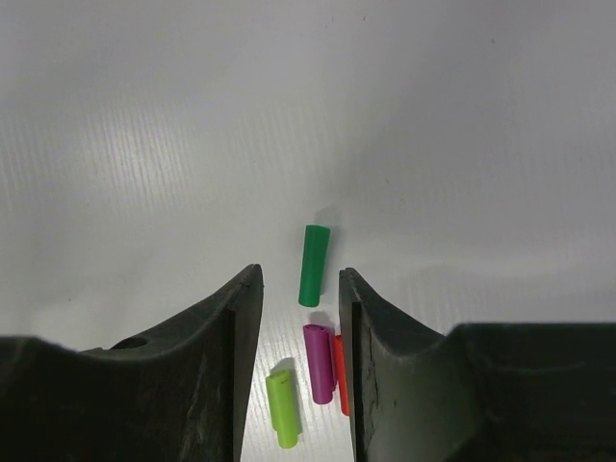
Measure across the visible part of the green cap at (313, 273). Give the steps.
Actual size ≈ 4.1 cm
Endpoints: (310, 306), (318, 225)
Apparent size = sqrt((318 - 310)^2 + (306 - 225)^2) = 81 px
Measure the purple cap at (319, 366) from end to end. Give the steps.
Actual size ≈ 4.2 cm
Endpoints: (317, 326), (322, 403)
Apparent size = sqrt((322 - 317)^2 + (403 - 326)^2) = 77 px
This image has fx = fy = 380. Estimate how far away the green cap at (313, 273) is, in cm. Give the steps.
Depth = focal length * actual size / apparent size = 380 * 4.1 / 81 = 19.2 cm
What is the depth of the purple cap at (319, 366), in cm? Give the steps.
Depth = focal length * actual size / apparent size = 380 * 4.2 / 77 = 20.7 cm
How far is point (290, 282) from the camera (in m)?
0.203
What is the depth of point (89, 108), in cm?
21.4
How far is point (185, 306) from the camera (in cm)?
21.6
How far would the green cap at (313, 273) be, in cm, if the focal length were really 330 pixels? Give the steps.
Depth = focal length * actual size / apparent size = 330 * 4.1 / 81 = 16.7 cm
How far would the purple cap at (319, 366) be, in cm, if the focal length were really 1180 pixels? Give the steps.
Depth = focal length * actual size / apparent size = 1180 * 4.2 / 77 = 64.4 cm
